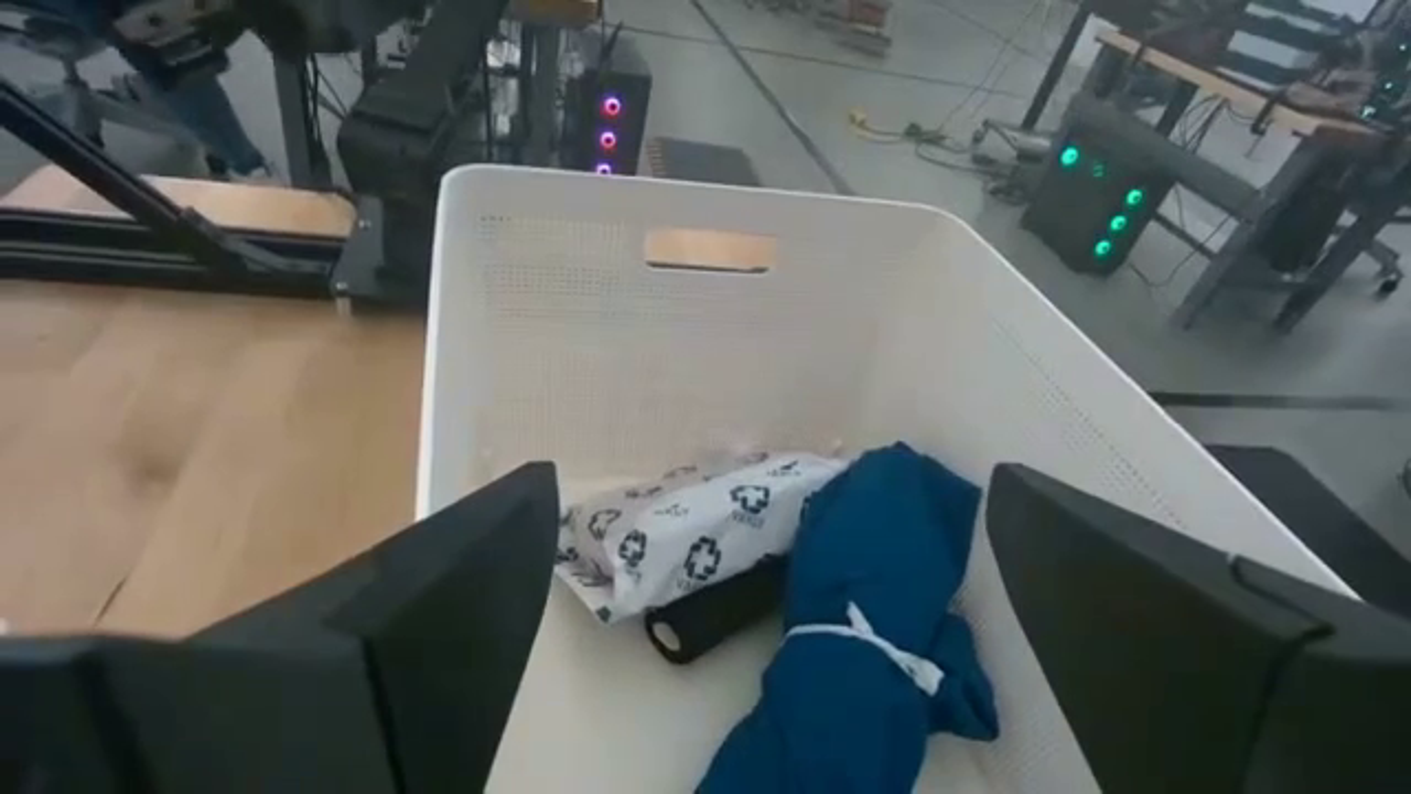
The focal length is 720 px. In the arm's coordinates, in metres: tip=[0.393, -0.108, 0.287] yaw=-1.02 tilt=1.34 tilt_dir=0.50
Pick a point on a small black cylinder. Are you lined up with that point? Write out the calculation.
Small black cylinder: at (717, 625)
Spot straight below the gripper: below the image
Error right in the image: about 0.048 m
Error up in the image: about 0.178 m
Image right, in the arm's axes = (cos(yaw), sin(yaw)) = (cos(-1.02), sin(-1.02)) = (0.523, -0.852)
Image up, in the arm's axes = (-sin(yaw), cos(yaw)) = (0.852, 0.523)
Move = error right * image right + error up * image up = 0.048 * (0.523, -0.852) + 0.178 * (0.852, 0.523) = (0.177, 0.052) m
Target = tip + move = (0.393, -0.108) + (0.177, 0.052) = (0.570, -0.056) m
Length of the move = sqrt(0.177^2 + 0.052^2) = 0.184 m
Lined up (within 0.02 m)? 0.184 >= 0.02, so no
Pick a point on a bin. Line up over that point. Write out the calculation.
Bin: at (662, 331)
Spot straight below the gripper: below the image
Error right in the image: about -0.008 m
Error up in the image: about 0.293 m
Image right, in the arm's axes = (cos(yaw), sin(yaw)) = (cos(-1.02), sin(-1.02)) = (0.523, -0.852)
Image up, in the arm's axes = (-sin(yaw), cos(yaw)) = (0.852, 0.523)
Move = error right * image right + error up * image up = -0.008 * (0.523, -0.852) + 0.293 * (0.852, 0.523) = (0.245, 0.160) m
Target = tip + move = (0.393, -0.108) + (0.245, 0.160) = (0.638, 0.052) m
Length of the move = sqrt(0.245^2 + 0.160^2) = 0.293 m
Lined up to begin with (within 0.02 m)? 0.293 >= 0.02, so no
